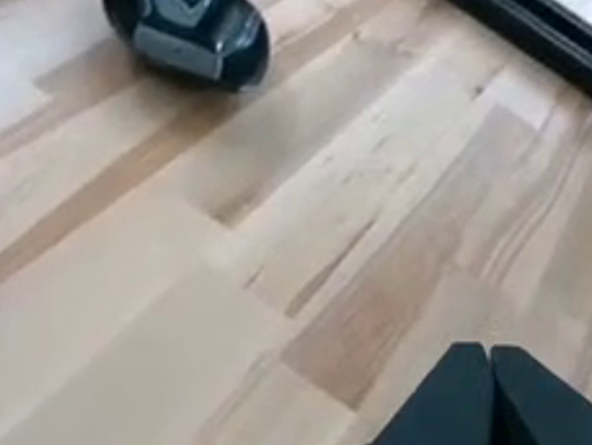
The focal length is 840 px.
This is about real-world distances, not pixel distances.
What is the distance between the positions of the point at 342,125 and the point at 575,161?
17.2 centimetres

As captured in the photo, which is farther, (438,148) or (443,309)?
(438,148)

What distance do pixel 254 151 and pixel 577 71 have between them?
304 mm

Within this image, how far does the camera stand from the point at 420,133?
0.491 m

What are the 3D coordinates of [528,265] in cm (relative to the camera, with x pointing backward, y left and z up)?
(-44.1, -12.6, -2.3)

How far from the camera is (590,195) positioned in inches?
20.18

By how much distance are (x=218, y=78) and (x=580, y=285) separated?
221 mm

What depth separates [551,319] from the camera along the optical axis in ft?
1.370

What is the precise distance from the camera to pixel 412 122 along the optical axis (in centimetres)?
49.4

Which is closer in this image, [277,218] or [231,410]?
[231,410]

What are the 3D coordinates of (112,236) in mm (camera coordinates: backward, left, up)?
(-356, 73, -6)

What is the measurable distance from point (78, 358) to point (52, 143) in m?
0.110

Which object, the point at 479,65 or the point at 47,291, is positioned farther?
the point at 479,65

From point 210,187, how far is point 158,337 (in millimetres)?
91

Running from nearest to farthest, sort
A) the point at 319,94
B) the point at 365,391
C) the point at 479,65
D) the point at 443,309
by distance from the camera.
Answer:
the point at 365,391
the point at 443,309
the point at 319,94
the point at 479,65

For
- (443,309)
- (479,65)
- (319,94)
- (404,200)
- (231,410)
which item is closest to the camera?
(231,410)

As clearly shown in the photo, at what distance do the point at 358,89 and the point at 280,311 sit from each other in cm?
18.8

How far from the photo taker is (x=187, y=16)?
43.4 cm

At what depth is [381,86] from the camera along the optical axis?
509 mm

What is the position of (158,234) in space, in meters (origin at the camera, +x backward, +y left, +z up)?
(-0.366, 0.056, -0.005)

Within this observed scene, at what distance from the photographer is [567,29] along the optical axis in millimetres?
649

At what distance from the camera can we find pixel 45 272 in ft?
1.091

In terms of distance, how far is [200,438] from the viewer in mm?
305
